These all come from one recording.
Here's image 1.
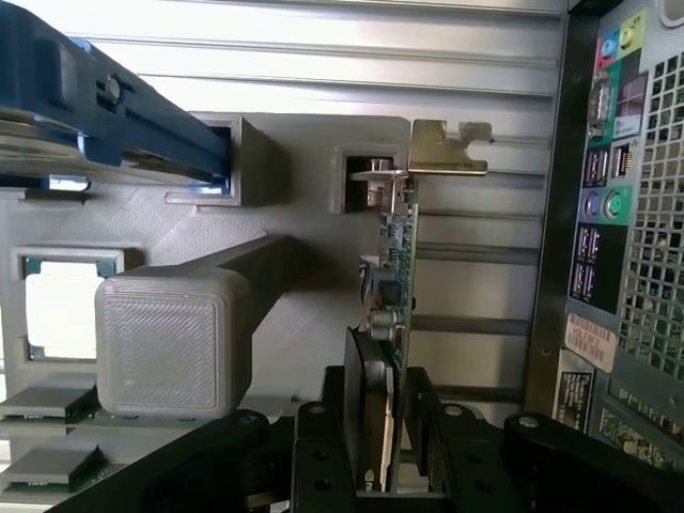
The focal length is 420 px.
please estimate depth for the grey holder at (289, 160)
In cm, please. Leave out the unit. 21.4
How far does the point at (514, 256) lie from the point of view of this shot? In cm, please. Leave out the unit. 22.4
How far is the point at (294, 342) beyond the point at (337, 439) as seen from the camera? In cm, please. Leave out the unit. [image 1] 13.3
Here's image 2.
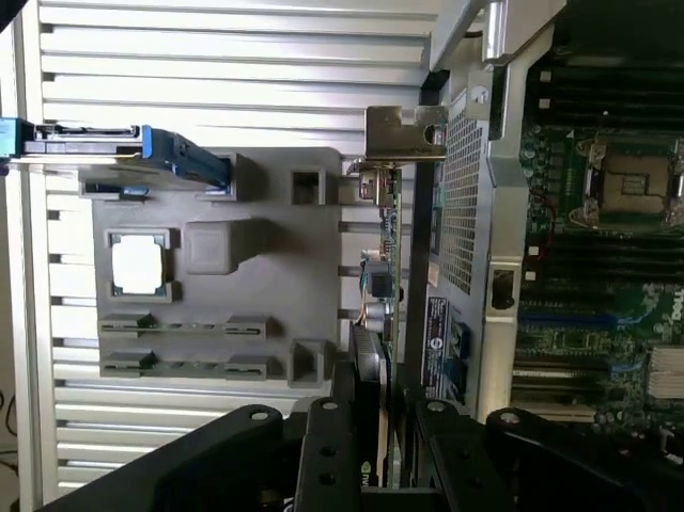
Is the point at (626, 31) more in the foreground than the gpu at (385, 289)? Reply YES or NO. NO
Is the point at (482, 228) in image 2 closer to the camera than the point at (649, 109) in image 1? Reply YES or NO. NO
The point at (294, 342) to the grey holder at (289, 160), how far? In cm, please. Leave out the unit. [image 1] 9.5
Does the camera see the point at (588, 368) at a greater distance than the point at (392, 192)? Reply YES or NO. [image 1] YES
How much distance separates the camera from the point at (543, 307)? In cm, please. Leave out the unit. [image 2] 35.6
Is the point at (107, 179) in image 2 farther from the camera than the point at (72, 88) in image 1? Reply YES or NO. YES
